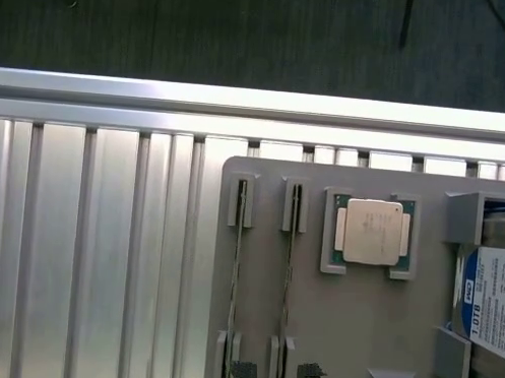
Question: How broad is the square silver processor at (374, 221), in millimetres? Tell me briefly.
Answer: For the square silver processor at (374, 221), the width is 38 millimetres.

